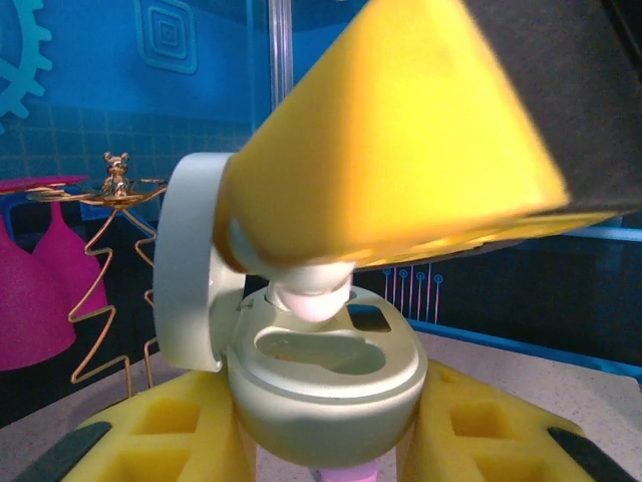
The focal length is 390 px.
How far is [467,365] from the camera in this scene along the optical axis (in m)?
0.629

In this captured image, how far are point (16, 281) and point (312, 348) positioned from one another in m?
0.406

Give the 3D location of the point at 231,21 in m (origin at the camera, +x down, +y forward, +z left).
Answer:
(-0.425, 0.753, 0.174)

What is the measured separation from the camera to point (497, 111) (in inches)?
1.71

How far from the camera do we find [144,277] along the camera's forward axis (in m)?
0.649

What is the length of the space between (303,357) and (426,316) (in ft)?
2.556

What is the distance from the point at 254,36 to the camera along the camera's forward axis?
0.809 m

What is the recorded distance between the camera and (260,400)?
0.062 m

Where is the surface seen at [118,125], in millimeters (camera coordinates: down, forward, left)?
(-175, 588, 307)

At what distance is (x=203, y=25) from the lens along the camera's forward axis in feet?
2.296

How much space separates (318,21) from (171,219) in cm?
88.1

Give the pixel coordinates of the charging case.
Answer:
(321,392)

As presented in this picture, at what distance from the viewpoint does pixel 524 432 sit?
0.059 meters

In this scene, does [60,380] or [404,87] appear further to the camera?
[60,380]

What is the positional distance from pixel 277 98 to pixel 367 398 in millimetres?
875

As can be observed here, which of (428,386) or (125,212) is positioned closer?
(428,386)

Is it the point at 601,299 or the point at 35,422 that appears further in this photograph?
the point at 601,299

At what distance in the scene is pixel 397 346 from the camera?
0.074 meters
